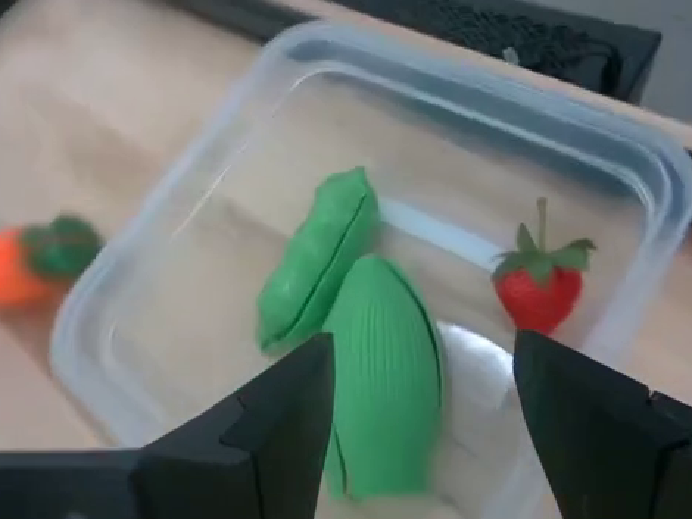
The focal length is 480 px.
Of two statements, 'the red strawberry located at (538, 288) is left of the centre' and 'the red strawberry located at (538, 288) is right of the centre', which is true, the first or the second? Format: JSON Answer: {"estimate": "the second"}
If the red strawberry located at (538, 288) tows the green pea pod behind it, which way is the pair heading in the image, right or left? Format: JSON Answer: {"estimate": "right"}
